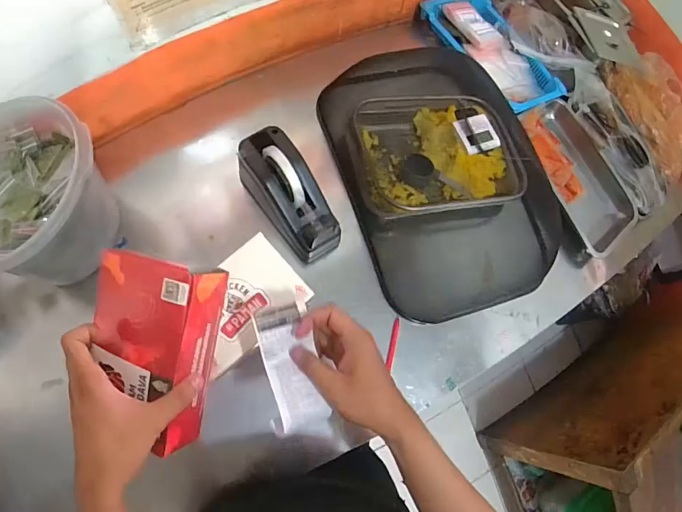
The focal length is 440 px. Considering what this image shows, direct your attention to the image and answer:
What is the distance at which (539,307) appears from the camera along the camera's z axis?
744 millimetres

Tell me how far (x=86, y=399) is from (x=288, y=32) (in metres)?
0.695

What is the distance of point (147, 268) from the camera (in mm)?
348

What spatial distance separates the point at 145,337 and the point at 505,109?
708mm

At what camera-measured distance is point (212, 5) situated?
592mm

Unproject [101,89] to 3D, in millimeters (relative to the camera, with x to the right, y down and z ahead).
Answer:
(-365, -284, 605)

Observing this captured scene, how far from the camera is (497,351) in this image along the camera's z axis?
71.1 centimetres

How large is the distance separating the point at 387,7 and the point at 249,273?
65.1cm

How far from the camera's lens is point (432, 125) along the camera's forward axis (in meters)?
0.773

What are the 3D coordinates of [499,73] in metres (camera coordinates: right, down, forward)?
(0.349, -0.380, 0.830)

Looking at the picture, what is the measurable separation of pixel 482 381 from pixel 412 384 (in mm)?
1033

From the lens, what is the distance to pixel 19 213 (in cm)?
46.3

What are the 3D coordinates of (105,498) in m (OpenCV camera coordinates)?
(-0.184, 0.198, 0.283)

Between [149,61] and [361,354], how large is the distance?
0.559 meters

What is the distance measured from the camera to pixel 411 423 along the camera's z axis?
0.407 metres

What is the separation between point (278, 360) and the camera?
434 mm

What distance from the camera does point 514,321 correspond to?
0.727 metres

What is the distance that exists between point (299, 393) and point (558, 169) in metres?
0.703
